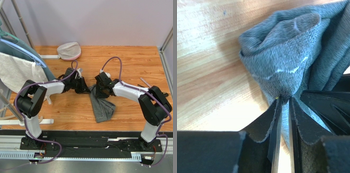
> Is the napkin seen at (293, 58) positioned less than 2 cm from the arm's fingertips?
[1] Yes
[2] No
[2] No
